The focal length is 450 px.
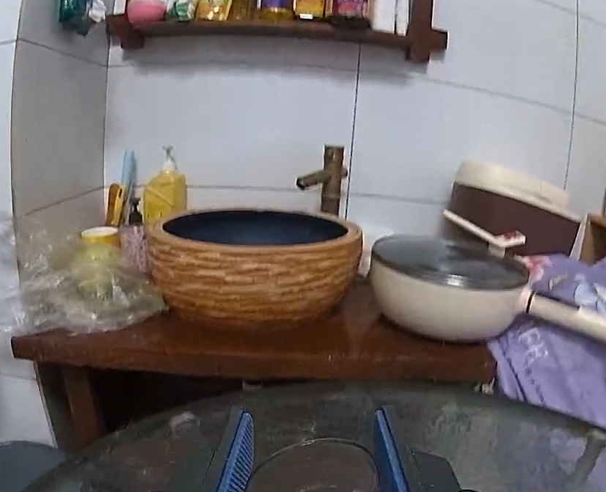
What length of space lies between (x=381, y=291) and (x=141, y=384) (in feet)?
1.622

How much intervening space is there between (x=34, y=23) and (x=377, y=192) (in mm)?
827

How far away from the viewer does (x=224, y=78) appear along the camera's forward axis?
3.241 feet

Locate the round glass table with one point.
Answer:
(574, 471)

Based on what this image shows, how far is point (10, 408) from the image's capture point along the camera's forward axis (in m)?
0.718

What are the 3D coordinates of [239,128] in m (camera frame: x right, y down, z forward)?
(-0.146, -0.274, 1.016)

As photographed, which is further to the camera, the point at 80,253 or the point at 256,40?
the point at 256,40

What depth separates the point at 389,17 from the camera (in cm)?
89.3

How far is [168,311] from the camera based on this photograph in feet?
2.479

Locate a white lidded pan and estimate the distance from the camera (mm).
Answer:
[453, 284], 647 mm

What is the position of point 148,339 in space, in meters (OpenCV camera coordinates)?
(-0.239, 0.140, 0.654)

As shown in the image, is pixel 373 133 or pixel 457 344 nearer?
pixel 457 344

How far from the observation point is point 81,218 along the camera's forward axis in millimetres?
910

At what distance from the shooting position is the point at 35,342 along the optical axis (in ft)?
2.041

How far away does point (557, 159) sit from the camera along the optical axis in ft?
3.472

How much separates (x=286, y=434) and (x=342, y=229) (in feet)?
1.530

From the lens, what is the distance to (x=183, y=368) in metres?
0.633

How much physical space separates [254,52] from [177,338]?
2.203 ft

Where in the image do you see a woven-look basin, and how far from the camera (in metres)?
[254, 269], 0.643 metres

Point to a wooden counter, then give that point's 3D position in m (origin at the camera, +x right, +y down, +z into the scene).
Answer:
(243, 346), at (-0.089, 0.149, 0.659)

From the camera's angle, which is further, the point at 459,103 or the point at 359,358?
the point at 459,103
